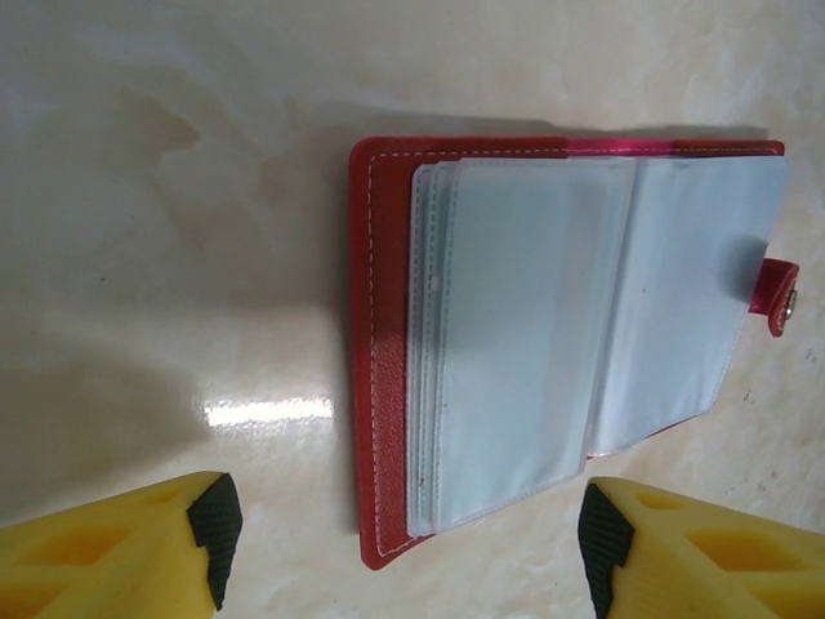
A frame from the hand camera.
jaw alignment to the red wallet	Left by 0.005 meters, then up by 0.055 meters.
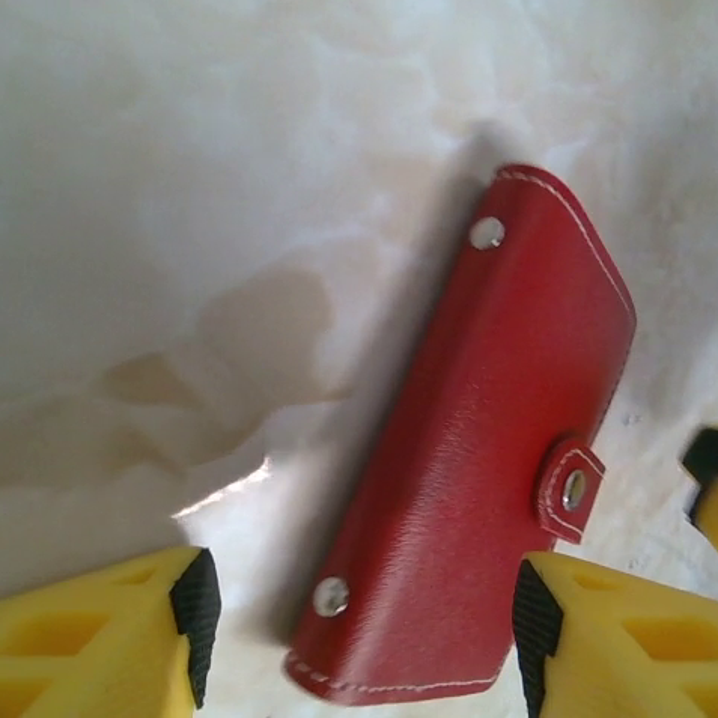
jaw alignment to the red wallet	Right by 0.023 meters, then up by 0.000 meters.
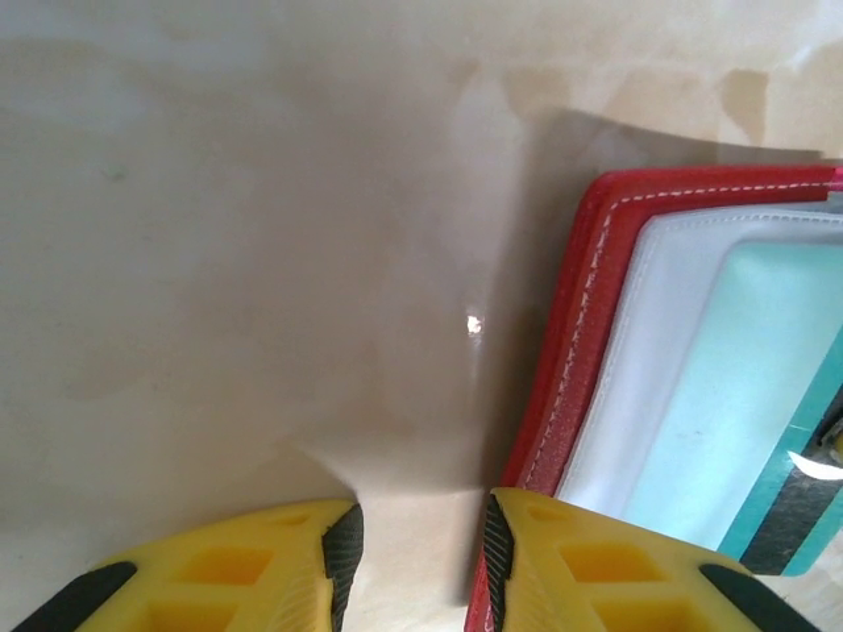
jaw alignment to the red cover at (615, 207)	Right by 0.026 meters, then up by 0.055 meters.
